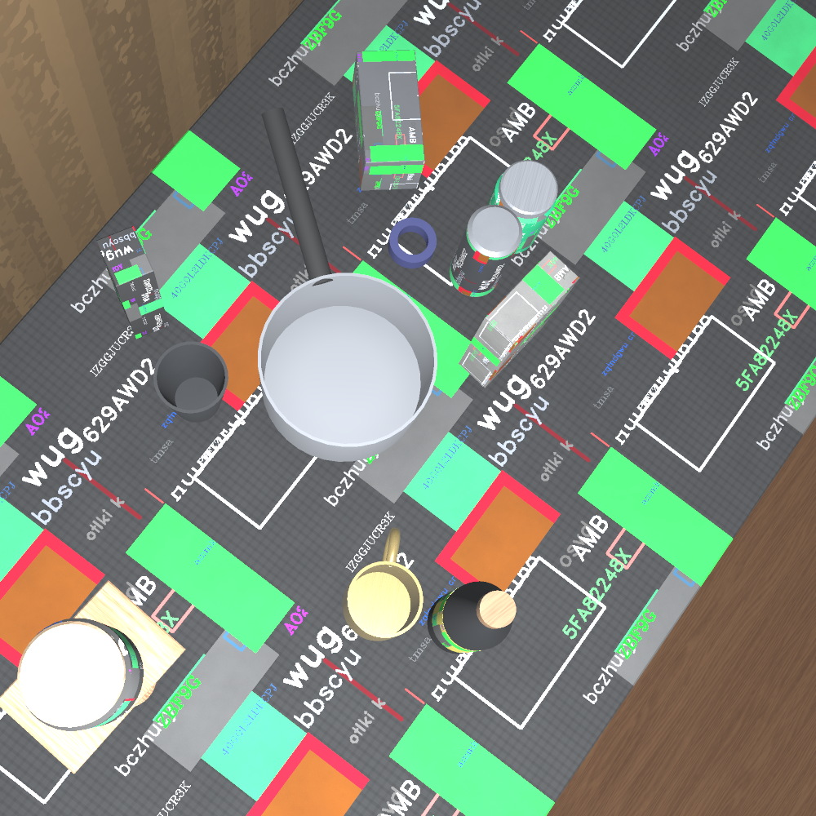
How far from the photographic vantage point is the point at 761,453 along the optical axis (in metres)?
1.33

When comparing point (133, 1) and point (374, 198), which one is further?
point (133, 1)

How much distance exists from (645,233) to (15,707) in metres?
0.80

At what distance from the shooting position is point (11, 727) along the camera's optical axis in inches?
46.96

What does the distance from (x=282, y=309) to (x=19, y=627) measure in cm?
39.3

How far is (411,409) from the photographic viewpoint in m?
1.29

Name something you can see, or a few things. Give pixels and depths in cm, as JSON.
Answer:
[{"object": "box", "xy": [134, 281], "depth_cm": 112.2}]

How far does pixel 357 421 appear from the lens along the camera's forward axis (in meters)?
1.28

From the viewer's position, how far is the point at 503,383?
1.31 m

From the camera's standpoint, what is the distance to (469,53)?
139.0 centimetres

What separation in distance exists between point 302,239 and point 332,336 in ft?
0.40

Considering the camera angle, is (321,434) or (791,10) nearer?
(321,434)

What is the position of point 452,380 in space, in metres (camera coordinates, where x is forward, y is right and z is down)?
(1.309, 0.046, -0.028)

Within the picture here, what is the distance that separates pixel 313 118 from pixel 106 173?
0.73 metres

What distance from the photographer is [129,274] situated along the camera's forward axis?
1.12m

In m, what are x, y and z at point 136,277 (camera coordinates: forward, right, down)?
(1.117, -0.238, -0.114)

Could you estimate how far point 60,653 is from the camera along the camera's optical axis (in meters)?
0.86

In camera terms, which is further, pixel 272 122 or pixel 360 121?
pixel 360 121
